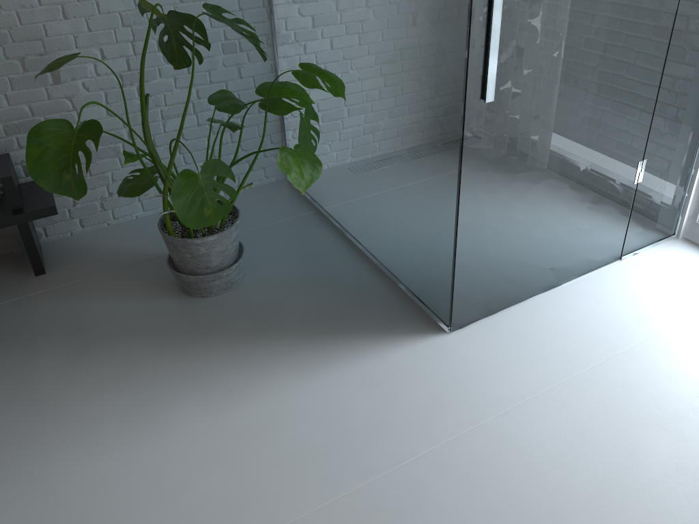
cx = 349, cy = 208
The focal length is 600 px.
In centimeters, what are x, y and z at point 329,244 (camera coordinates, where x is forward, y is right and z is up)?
(260, -9, -16)

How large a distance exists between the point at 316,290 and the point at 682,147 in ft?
4.92

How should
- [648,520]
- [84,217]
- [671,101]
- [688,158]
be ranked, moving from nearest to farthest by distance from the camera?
[648,520] → [671,101] → [688,158] → [84,217]

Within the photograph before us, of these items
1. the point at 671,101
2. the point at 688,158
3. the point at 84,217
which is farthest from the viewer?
the point at 84,217

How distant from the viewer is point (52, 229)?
2679 mm

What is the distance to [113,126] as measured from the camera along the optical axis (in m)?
2.62

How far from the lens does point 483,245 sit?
1964 mm

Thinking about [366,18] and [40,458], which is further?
[366,18]

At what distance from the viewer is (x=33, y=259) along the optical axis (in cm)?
243

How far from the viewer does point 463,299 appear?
2.03 meters

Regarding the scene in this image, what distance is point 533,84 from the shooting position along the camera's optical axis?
1.76 meters

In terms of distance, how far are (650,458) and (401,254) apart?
101cm

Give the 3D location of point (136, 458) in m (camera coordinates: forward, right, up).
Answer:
(1.68, -0.59, -0.70)

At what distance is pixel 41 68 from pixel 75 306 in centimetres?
95

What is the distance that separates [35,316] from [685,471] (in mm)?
2169

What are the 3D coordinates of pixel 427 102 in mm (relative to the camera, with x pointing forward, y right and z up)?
(1826, 237, 322)

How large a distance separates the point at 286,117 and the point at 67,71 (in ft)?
3.21

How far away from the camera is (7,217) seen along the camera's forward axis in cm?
227

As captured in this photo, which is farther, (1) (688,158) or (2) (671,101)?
(1) (688,158)

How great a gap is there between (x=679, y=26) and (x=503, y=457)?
1.48 meters

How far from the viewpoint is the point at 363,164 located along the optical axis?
2.33 metres

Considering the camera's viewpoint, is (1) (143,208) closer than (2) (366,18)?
No

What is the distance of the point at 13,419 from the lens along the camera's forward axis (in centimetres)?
182
